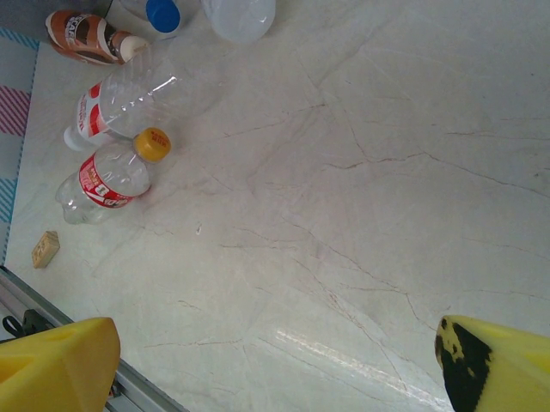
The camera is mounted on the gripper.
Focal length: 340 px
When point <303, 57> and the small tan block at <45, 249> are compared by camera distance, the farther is the small tan block at <45, 249>.
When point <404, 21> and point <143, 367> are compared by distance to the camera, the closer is point <404, 21>.
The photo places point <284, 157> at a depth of 26.7 cm.
